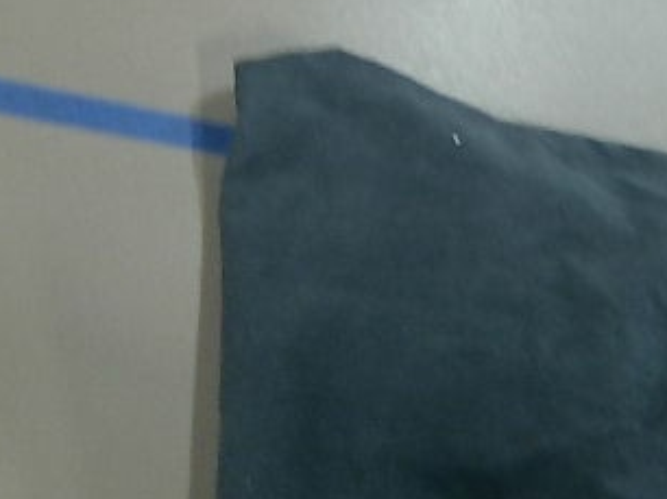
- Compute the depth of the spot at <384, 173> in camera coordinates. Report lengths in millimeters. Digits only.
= 312
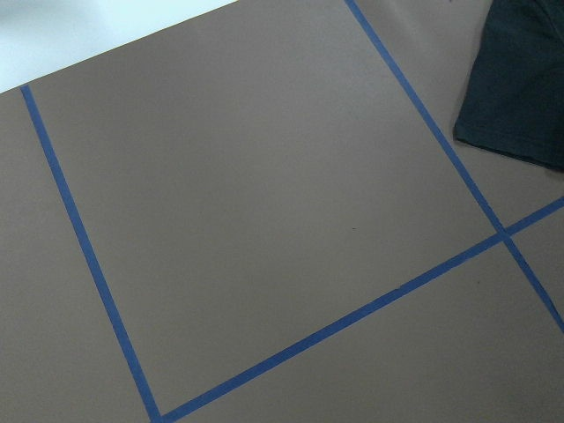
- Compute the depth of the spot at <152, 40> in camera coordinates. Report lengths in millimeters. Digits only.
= 493
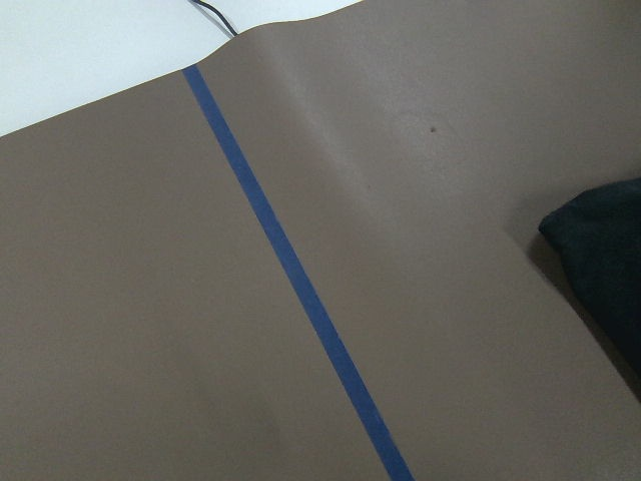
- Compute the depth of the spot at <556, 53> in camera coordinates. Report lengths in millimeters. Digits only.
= 324
